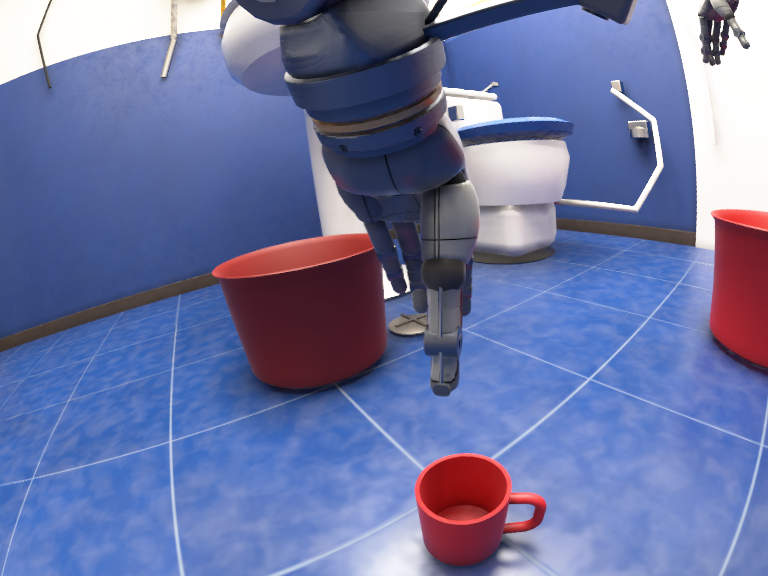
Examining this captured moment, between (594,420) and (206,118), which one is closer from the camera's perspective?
(594,420)

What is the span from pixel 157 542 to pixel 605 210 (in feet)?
6.58

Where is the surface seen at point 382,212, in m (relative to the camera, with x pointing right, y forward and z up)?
(-0.001, 0.212, 0.046)

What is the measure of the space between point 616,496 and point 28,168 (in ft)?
7.39

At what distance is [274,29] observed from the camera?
0.70 meters

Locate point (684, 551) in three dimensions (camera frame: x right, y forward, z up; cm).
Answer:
(29.5, 18.3, -25.9)

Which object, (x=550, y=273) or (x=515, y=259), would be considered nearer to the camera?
(x=550, y=273)

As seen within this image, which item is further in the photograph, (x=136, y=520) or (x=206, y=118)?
(x=206, y=118)

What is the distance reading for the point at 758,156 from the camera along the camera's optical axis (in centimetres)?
74.5

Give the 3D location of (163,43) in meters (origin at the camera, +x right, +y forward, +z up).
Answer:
(-1.112, 1.227, 1.233)

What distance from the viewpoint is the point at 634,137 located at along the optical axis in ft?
3.93

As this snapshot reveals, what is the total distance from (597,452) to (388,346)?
1.580ft

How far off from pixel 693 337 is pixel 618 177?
1.20 metres

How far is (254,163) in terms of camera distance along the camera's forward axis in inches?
64.28

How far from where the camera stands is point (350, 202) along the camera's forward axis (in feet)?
0.62

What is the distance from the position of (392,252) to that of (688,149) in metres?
1.65

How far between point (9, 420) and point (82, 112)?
55.96 inches

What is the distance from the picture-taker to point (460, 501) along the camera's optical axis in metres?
0.33

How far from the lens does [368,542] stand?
0.992ft

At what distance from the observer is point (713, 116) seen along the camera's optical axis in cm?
84.8

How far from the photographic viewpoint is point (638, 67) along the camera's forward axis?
109.8cm

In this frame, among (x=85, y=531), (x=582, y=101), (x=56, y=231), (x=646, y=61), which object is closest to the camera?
(x=85, y=531)

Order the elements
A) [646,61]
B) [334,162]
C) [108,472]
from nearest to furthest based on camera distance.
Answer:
[334,162] → [108,472] → [646,61]
